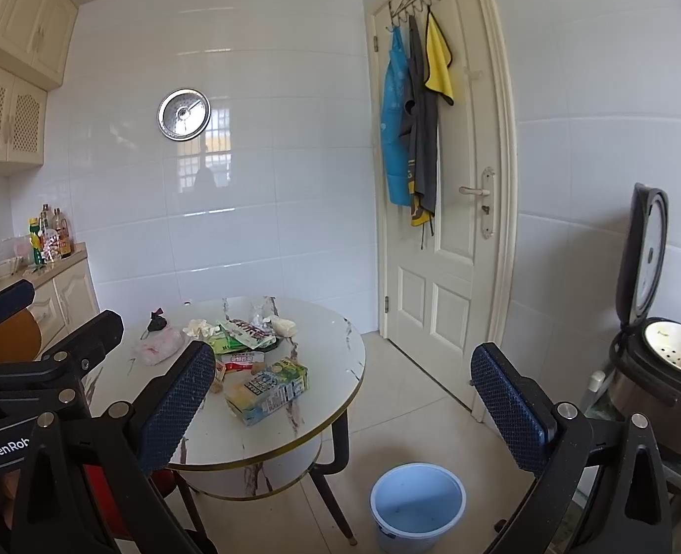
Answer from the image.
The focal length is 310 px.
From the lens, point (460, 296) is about 1205 mm away.
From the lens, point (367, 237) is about 1804 mm away.
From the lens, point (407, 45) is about 1106 mm away.
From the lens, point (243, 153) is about 1416 mm away.
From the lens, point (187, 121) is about 1248 mm away.
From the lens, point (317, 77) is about 1428 mm away.
